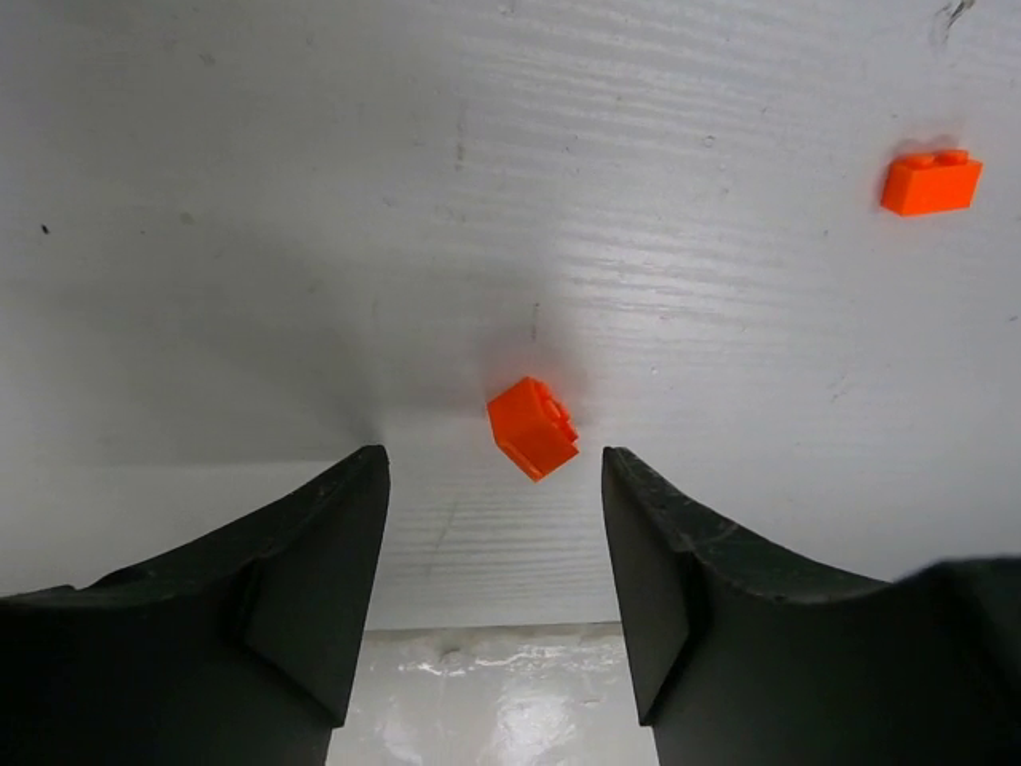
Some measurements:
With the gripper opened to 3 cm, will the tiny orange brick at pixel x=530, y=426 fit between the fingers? Yep
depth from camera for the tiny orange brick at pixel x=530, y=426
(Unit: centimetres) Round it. 14 cm
